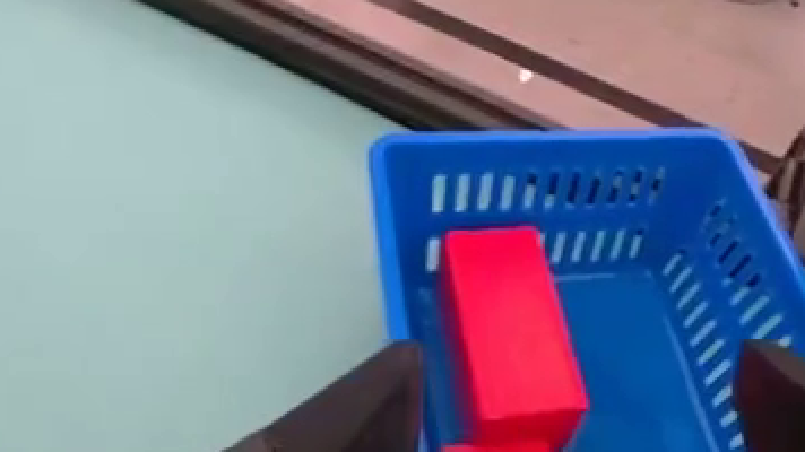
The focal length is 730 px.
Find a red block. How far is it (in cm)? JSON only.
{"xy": [521, 387], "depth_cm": 18.5}
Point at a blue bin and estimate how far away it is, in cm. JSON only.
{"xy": [681, 281], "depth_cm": 24.3}
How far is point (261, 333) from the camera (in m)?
0.22
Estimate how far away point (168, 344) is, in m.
0.21
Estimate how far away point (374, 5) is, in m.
1.75
